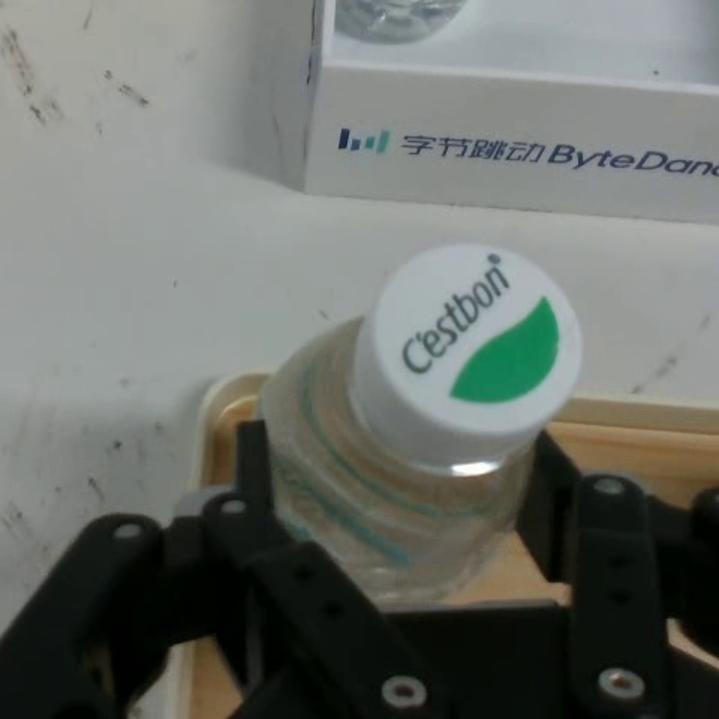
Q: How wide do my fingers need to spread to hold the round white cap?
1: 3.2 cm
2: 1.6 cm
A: 1
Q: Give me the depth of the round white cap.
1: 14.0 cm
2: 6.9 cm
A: 1
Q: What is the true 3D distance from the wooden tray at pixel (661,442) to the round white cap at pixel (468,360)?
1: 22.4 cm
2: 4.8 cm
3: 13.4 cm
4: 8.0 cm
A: 1
